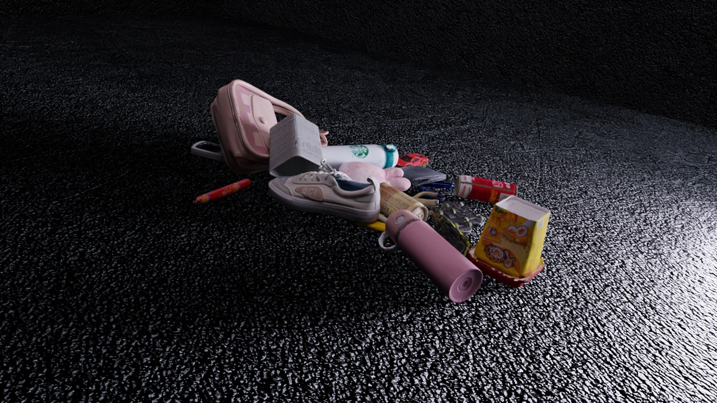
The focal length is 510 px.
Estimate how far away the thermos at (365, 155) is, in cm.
120.2
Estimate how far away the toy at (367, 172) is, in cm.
112.9
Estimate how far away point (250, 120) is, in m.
1.109
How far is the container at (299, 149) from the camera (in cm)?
107.5
